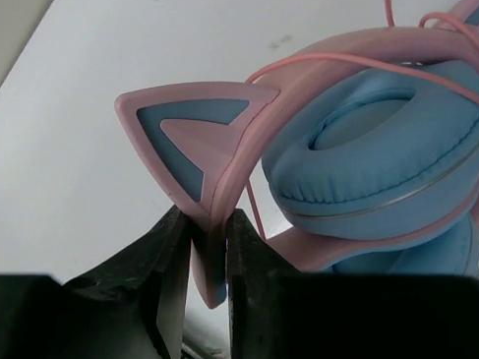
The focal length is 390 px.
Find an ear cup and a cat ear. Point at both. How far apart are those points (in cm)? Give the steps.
Ear cup: pixel (385, 153), depth: about 13.2 cm
Cat ear: pixel (186, 127), depth: about 12.2 cm
Gap across the image: about 6.8 cm
Depth gap = 13.2 - 12.2 = 1.0 cm
Distance = sqrt(gap across the image^2 + depth gap^2) = sqrt(6.8^2 + 1.0^2) = 6.9 cm
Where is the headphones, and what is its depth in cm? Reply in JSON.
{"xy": [391, 134], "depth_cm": 13.4}
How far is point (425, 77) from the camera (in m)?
0.135
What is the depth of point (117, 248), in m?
0.504
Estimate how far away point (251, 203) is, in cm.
43.1
